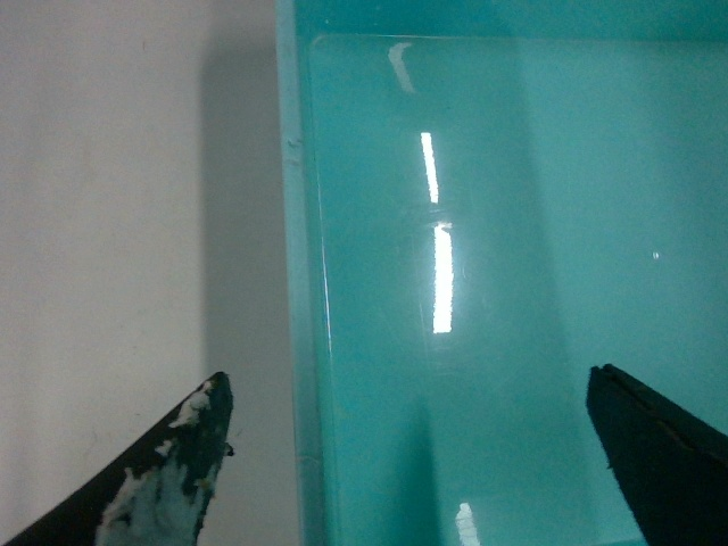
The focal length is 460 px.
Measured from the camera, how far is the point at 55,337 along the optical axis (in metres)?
0.176

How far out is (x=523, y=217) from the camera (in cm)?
19.3

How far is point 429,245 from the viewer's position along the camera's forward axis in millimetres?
186

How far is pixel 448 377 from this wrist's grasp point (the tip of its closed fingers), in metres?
0.079

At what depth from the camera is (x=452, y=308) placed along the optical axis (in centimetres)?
18.2

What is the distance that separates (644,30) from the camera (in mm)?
212

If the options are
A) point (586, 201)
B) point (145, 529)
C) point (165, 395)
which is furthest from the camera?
point (586, 201)

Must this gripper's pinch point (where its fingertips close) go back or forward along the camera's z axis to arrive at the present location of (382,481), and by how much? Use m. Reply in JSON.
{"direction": "forward", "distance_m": 0.069}

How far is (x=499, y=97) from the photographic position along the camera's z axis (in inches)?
8.25

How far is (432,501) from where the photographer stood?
166 millimetres

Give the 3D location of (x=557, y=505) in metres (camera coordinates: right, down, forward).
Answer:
(0.071, 0.085, 0.174)

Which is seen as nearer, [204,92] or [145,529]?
[145,529]

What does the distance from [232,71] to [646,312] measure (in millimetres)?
211

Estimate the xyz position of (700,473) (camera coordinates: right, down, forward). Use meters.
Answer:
(0.053, 0.031, 0.073)

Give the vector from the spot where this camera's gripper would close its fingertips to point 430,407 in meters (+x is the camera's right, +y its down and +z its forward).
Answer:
(0.013, 0.024, 0.072)

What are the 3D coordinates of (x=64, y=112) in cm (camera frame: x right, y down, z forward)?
(-12.9, -7.2, 19.4)

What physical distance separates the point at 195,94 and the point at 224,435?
0.168 m

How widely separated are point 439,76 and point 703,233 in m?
0.145

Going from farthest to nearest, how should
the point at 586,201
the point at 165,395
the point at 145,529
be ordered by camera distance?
the point at 586,201
the point at 165,395
the point at 145,529

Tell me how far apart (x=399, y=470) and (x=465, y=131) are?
0.464 feet

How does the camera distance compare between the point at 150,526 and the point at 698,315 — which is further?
the point at 698,315

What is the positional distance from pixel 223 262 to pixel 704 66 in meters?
0.252

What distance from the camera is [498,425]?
6.88 inches

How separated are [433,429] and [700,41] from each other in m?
0.224

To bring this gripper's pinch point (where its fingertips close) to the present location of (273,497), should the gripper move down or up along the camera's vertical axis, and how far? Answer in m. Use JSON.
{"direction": "down", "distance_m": 0.059}

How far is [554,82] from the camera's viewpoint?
22.0 centimetres
